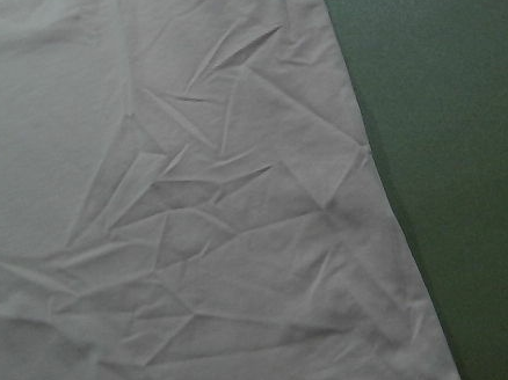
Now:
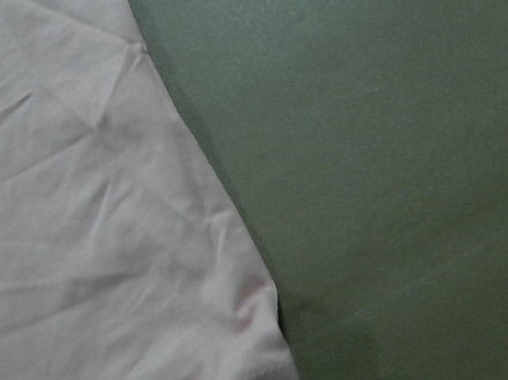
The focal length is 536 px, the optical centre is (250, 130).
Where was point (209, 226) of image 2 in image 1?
[409, 309]
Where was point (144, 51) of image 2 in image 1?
[369, 152]
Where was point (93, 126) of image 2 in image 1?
[321, 206]
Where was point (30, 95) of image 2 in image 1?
[270, 167]
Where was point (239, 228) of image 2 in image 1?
[433, 316]
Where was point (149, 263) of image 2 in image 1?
[354, 326]
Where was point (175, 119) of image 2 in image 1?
[391, 217]
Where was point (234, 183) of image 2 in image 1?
[431, 277]
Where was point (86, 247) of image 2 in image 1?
[304, 300]
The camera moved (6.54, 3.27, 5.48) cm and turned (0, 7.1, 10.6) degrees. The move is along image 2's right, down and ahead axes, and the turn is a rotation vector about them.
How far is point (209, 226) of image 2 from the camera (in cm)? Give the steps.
Match in image 1: (409, 309)
Lens distortion: small
Without the rotation = (409, 309) rotated by (0, -7.1, -10.6) degrees = (368, 278)
Shift in x = 368 - 209 = 159 px
Pixels from centre = 368 - 250 = 118 px
Depth = (focal length * move right - pixels from centre * move ahead) / shift = (536 * 6.54 - 118 * 5.48) / 159 = (3505.44 - 646.64) / 159 = 2858.8 / 159 = 18.0 cm
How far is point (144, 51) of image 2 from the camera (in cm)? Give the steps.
Match in image 1: (369, 152)
Lens distortion: small
Without the rotation = (369, 152) rotated by (0, -7.1, -10.6) degrees = (303, 136)
Shift in x = 303 - 144 = 159 px
Pixels from centre = 303 - 250 = 53 px
Depth = (focal length * move right - pixels from centre * move ahead) / shift = (536 * 6.54 - 53 * 5.48) / 159 = (3505.44 - 290.44) / 159 = 3215 / 159 = 20.2 cm
